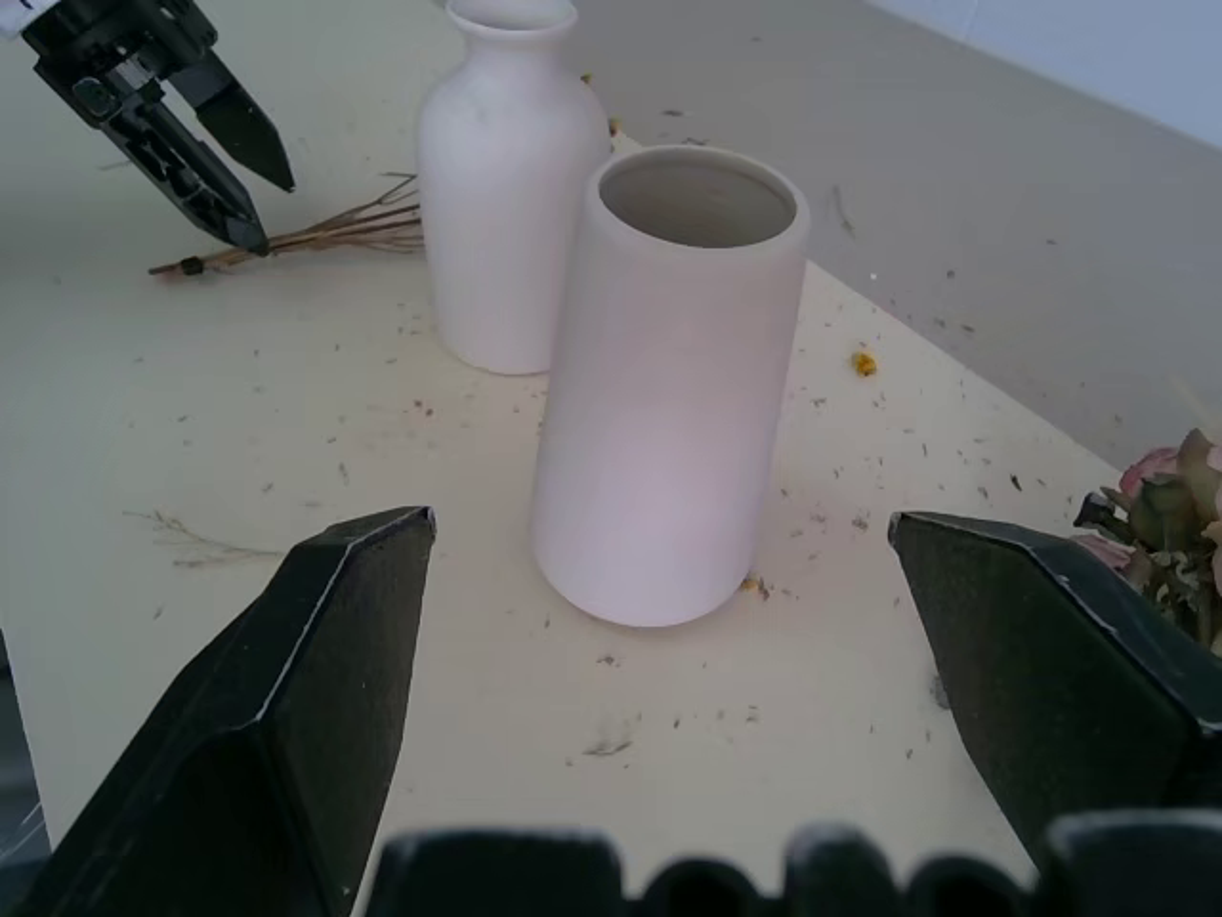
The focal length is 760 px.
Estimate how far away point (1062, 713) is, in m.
0.070
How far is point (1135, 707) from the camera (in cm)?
6.2
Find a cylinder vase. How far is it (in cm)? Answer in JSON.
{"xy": [663, 383], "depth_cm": 19.9}
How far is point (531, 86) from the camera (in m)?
0.267
